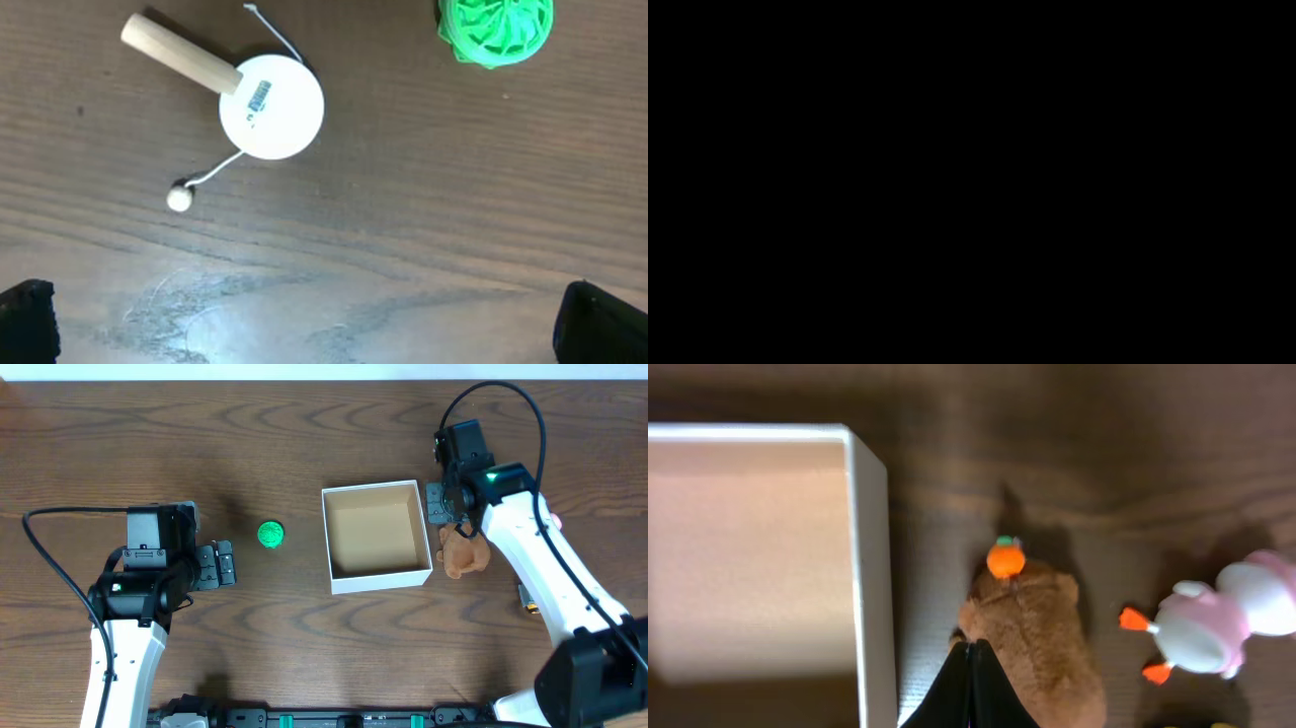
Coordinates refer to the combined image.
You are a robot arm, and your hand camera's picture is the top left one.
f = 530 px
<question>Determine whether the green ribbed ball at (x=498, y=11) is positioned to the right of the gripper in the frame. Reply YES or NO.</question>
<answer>YES</answer>
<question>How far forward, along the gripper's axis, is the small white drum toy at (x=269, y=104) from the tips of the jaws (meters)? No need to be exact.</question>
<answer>Approx. 0.16m</answer>
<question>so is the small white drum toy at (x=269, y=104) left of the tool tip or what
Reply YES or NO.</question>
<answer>YES</answer>
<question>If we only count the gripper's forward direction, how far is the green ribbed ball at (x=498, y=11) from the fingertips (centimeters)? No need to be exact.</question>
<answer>Approx. 17cm</answer>
